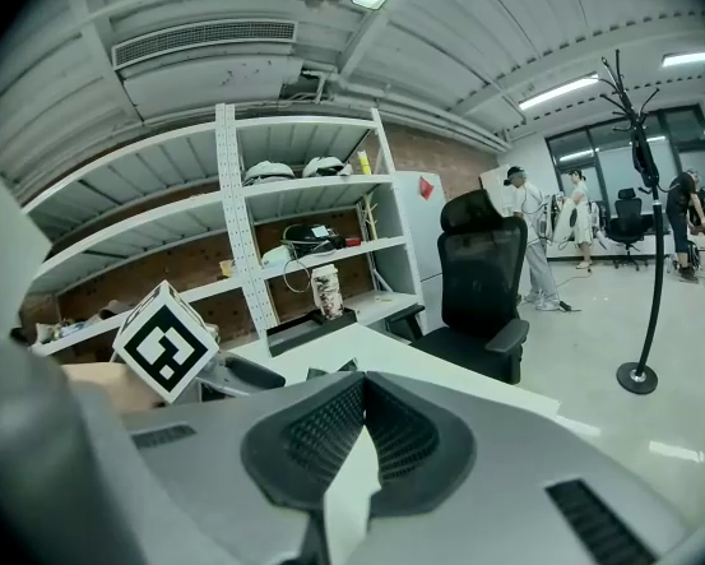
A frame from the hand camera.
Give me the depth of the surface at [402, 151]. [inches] 78 inches
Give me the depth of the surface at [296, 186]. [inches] 37 inches
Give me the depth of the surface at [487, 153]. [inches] 112 inches
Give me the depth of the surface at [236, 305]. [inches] 55 inches
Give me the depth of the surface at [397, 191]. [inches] 46 inches
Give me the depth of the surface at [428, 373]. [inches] 12 inches
